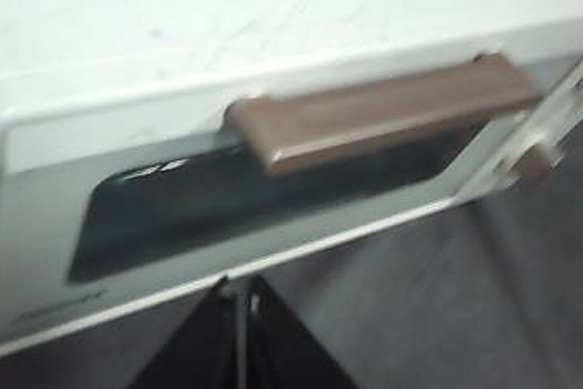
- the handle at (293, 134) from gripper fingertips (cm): 12
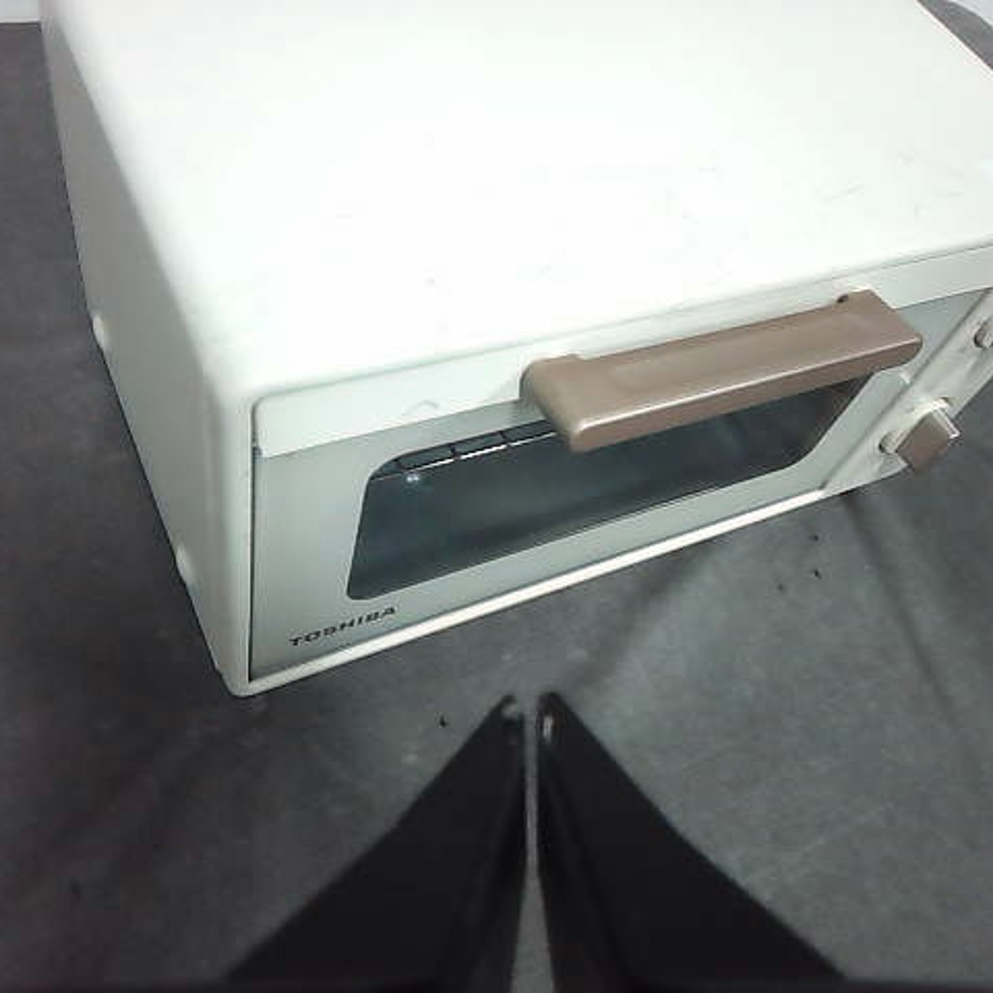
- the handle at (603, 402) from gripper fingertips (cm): 13
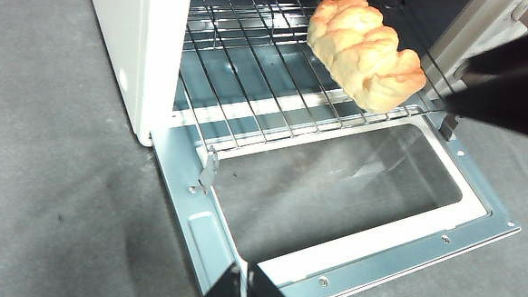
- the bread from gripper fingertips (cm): 28
